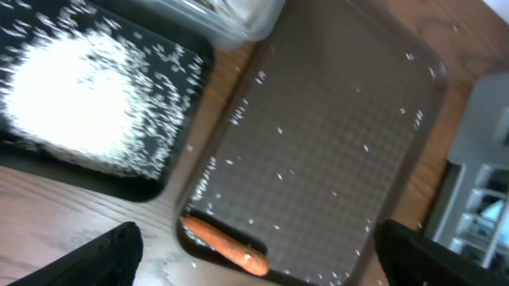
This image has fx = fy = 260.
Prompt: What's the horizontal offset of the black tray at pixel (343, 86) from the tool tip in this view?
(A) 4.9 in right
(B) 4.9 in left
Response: A

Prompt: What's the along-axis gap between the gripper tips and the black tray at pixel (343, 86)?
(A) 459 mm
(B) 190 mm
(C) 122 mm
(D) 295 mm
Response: D

